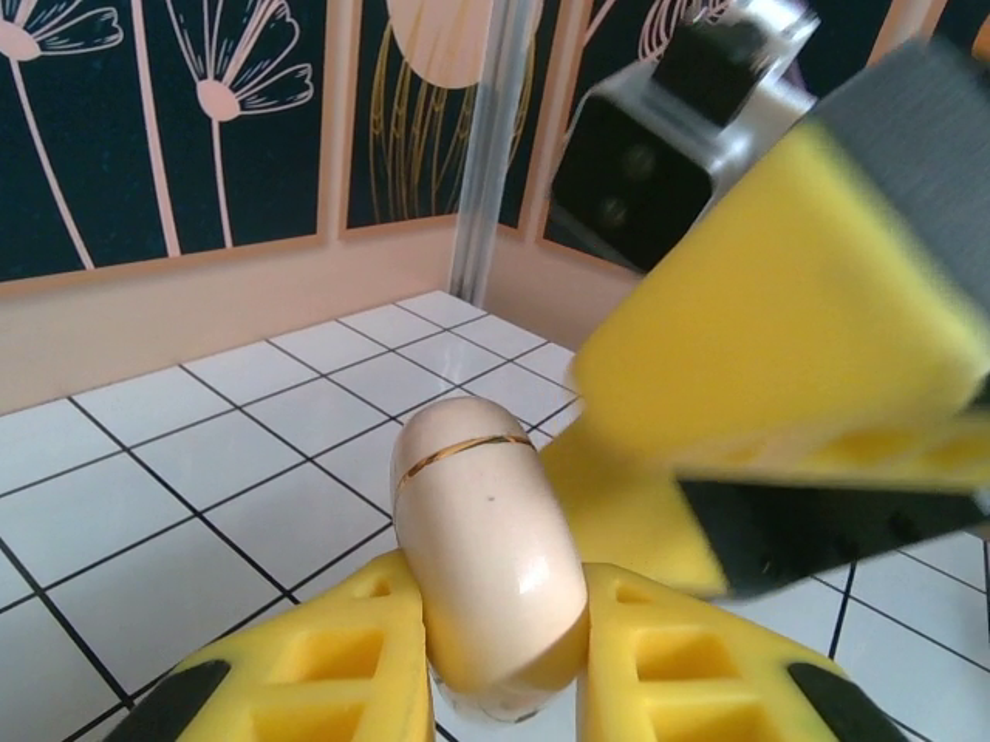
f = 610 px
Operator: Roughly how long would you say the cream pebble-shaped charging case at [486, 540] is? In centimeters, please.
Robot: 4.1
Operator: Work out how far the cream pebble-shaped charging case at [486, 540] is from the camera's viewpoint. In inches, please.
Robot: 2.9
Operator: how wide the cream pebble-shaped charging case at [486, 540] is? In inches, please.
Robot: 0.8
